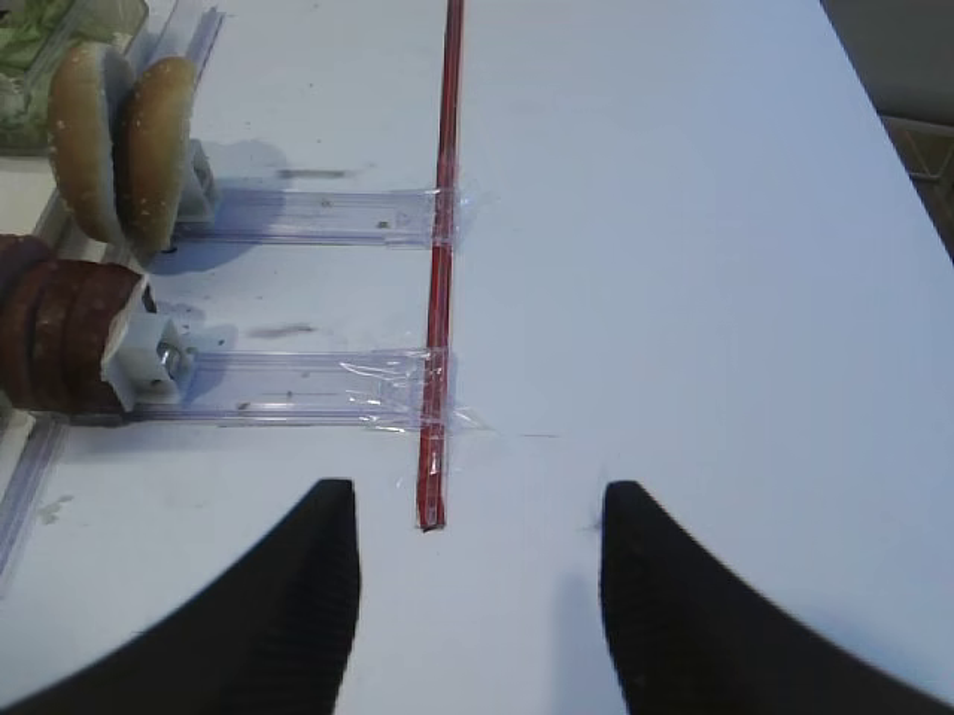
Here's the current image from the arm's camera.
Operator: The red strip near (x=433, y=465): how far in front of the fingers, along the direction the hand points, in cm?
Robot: 16.9 centimeters
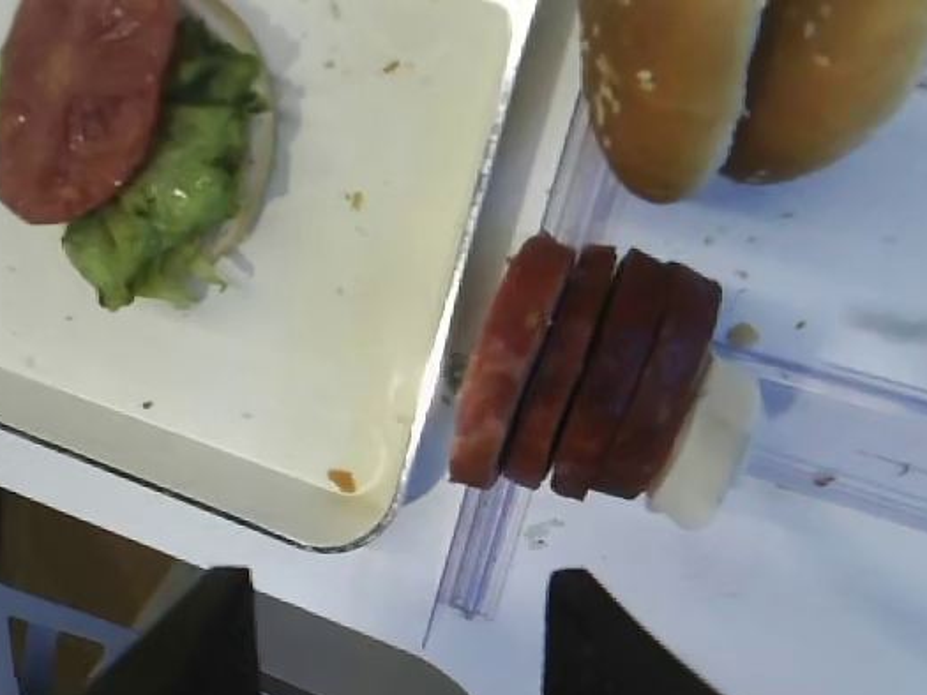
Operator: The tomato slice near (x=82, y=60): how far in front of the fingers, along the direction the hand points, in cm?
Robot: 16.9 centimeters
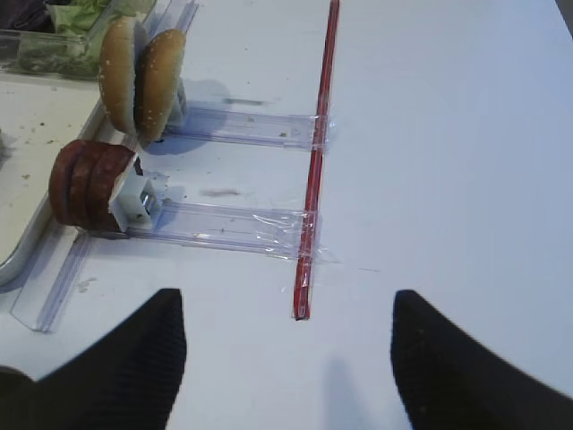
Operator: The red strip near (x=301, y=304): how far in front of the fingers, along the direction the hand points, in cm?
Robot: 15.4 centimeters
